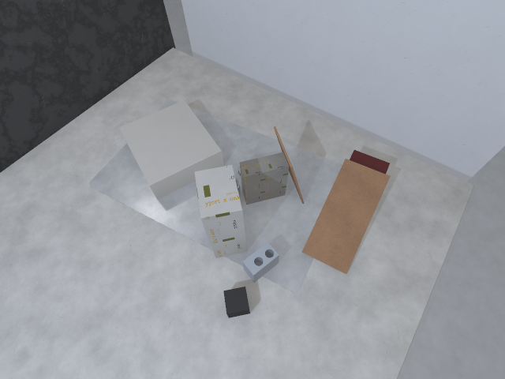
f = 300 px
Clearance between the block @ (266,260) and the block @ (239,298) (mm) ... 26
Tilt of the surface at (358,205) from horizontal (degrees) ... 22
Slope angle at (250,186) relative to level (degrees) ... 90
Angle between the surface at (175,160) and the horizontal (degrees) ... 0
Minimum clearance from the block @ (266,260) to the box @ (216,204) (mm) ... 29
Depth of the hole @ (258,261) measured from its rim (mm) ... 34
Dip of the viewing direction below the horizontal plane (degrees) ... 58
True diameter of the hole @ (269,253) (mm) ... 20
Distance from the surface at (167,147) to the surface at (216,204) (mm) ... 340
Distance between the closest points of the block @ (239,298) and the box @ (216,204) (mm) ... 90
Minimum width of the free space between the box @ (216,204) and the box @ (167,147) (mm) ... 129
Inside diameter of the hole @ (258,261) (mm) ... 20
